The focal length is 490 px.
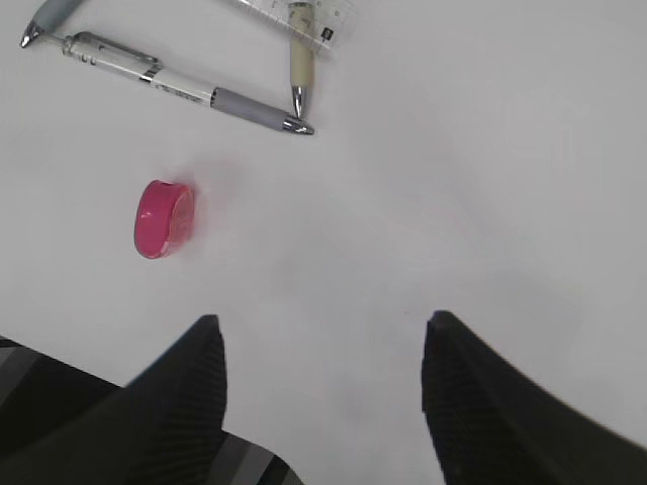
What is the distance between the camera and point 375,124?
27.0 cm

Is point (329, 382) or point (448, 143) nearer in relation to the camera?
point (448, 143)

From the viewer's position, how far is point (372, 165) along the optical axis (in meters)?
0.27

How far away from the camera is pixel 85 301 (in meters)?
0.31

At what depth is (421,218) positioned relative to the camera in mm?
278

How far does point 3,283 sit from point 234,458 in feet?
1.45

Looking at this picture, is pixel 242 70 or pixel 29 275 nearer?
pixel 242 70

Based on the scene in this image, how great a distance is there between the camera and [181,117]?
0.910 ft

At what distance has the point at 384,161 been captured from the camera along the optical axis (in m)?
0.27

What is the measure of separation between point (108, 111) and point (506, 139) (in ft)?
0.72

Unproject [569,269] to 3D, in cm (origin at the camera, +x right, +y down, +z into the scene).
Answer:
(13.5, 2.5, 27.6)

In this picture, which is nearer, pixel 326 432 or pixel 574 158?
pixel 574 158

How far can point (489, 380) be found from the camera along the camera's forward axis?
0.282ft

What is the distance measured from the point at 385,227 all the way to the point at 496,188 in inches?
2.51

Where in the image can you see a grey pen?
(183,90)

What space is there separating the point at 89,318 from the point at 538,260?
0.27 metres

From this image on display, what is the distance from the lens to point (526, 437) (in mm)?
69

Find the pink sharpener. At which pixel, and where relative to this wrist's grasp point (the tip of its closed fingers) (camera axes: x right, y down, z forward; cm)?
[163, 216], offset (-8.2, -2.9, 13.4)

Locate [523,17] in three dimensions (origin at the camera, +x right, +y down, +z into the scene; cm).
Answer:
(10.0, -10.4, 25.2)
